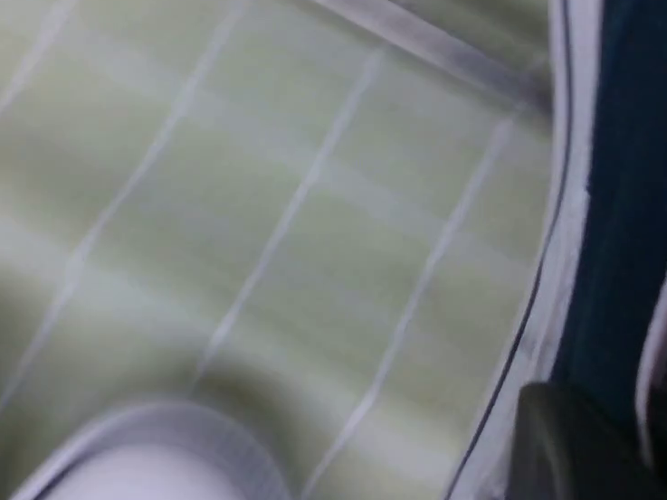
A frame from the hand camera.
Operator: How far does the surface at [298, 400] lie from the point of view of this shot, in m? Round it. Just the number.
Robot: 0.26
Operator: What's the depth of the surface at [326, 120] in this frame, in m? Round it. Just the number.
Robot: 0.28
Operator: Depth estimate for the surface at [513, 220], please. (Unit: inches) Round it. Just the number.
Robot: 11
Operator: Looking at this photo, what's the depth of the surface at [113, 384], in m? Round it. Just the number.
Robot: 0.26
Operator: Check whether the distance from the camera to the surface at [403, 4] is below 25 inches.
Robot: yes
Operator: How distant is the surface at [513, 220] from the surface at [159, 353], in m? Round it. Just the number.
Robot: 0.13
